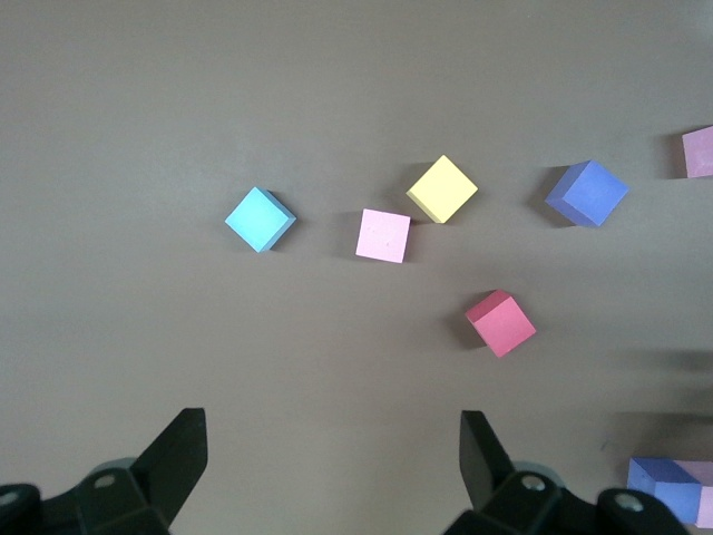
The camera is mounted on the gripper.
<question>After rotating the image 180 degrees, is the purple block @ (660,478) on the right or left of the pink block @ (384,231)?
(1) left
(2) right</question>
<answer>1</answer>
<question>If a scanner read the photo column by column starting from the left, which would it reach first: the red-pink block @ (498,320) or the purple block @ (660,478)?
(1) the purple block
(2) the red-pink block</question>
<answer>2</answer>
<question>The arm nudges the pink block @ (384,231) directly toward the red-pink block @ (498,320). In which image direction does the pink block @ (384,231) move, right or left?
(1) left
(2) right</question>
<answer>2</answer>
<question>If you scatter-plot the objects' pixel coordinates on matplotlib's default y-up axes without inverting them, which of the red-pink block @ (498,320) or the pink block @ (384,231) is plotted higher?
(1) the red-pink block
(2) the pink block</question>
<answer>1</answer>
